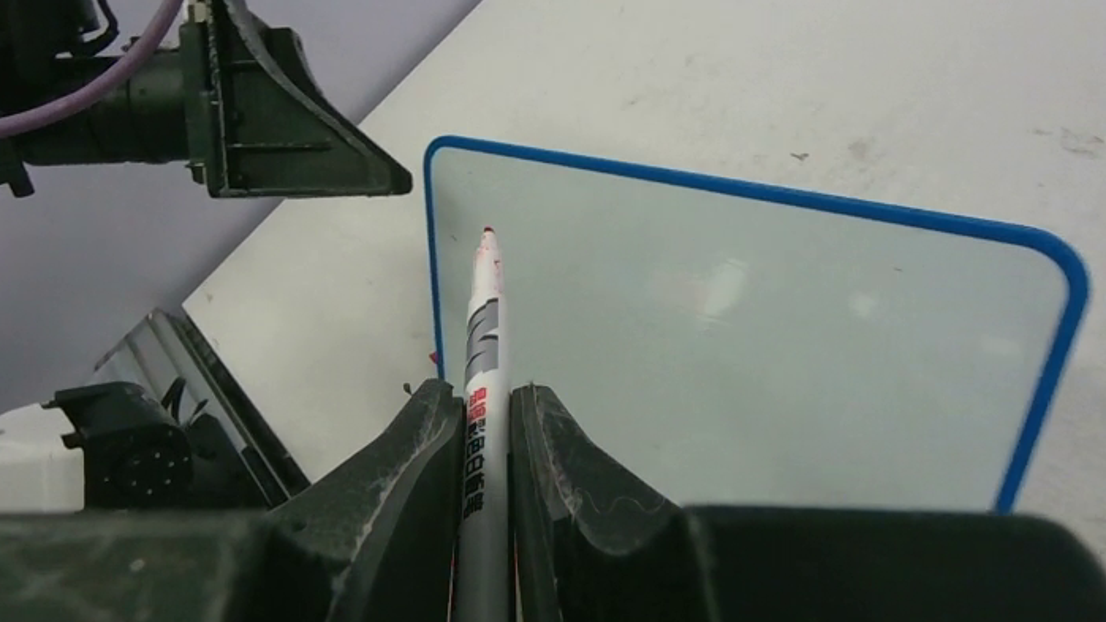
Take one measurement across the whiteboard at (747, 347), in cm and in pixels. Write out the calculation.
Physical span ≈ 29.8 cm
Opposite edges: (433, 298), (1052, 395)
Span in pixels = √((1052 - 433)² + (395 - 298)²) = 627 px
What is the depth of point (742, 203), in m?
0.277
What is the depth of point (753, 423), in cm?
30.5
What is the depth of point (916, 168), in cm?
45.3
